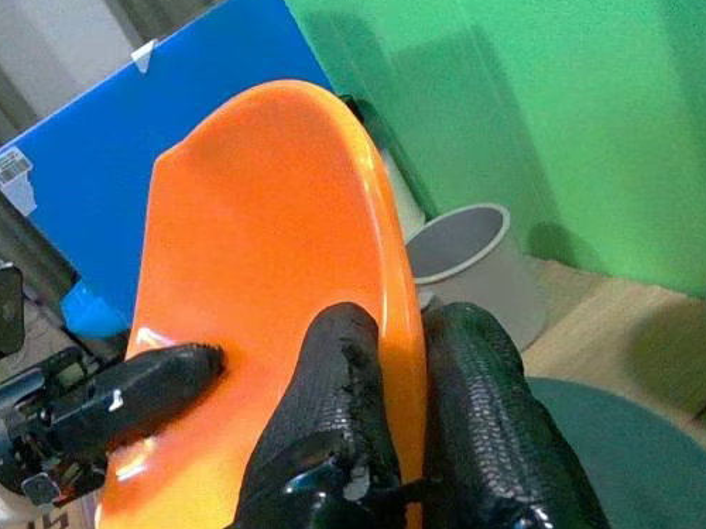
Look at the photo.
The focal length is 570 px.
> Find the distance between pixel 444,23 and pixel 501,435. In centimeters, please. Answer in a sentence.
The real-world distance between pixel 444,23 and pixel 501,435 is approximately 36.4 centimeters.
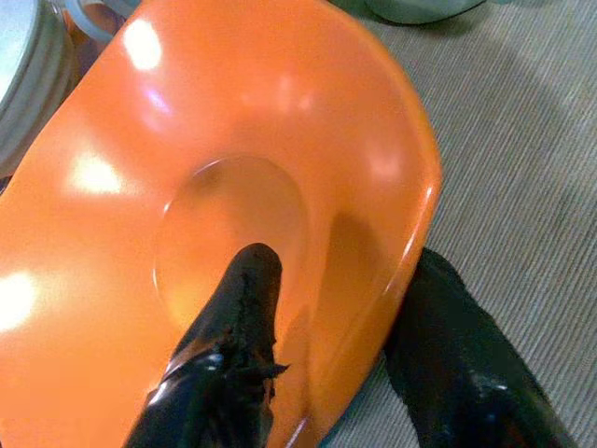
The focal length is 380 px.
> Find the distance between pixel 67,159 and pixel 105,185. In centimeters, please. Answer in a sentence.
The real-world distance between pixel 67,159 and pixel 105,185 is approximately 2.2 centimeters.
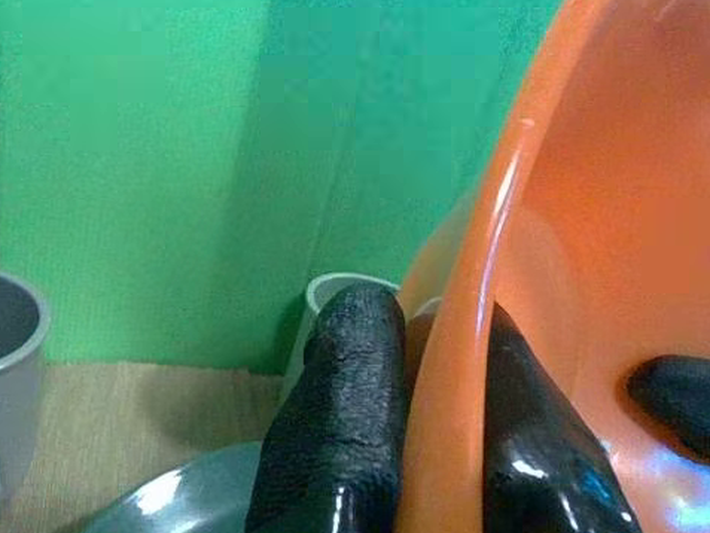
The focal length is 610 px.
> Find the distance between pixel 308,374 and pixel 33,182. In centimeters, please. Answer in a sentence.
The real-world distance between pixel 308,374 and pixel 33,182 is approximately 28.3 centimeters.
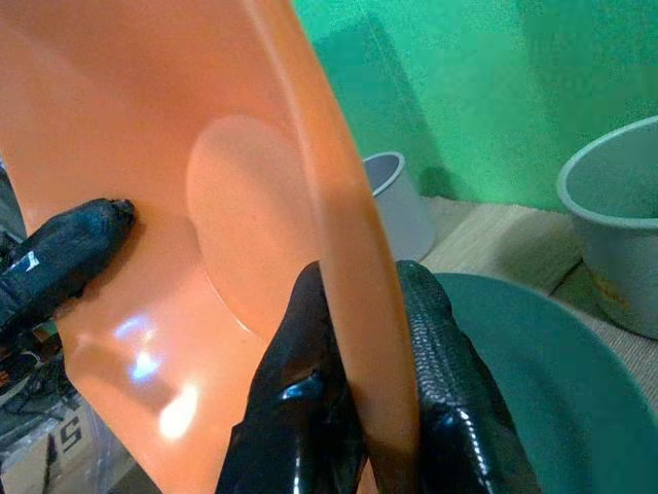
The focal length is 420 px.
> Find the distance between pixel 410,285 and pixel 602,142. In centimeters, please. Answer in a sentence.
The real-world distance between pixel 410,285 and pixel 602,142 is approximately 22.0 centimeters.
